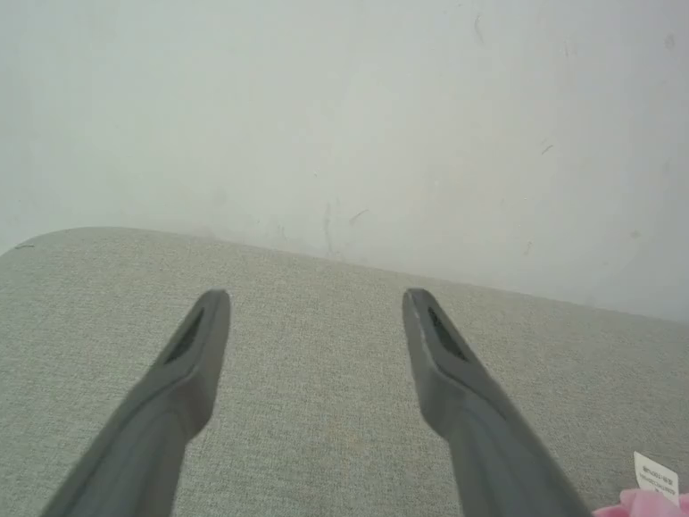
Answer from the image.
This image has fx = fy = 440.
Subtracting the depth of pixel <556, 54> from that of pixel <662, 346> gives -6 cm.
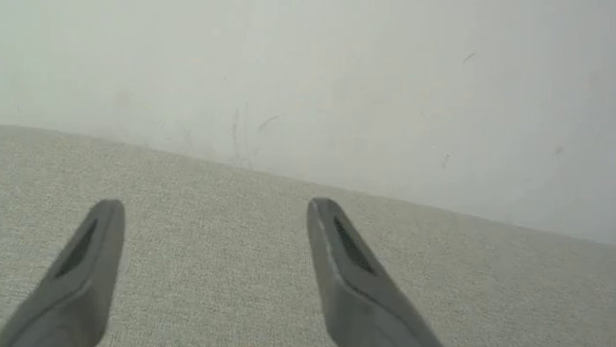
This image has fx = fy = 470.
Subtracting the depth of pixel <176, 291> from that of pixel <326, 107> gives 30 cm.
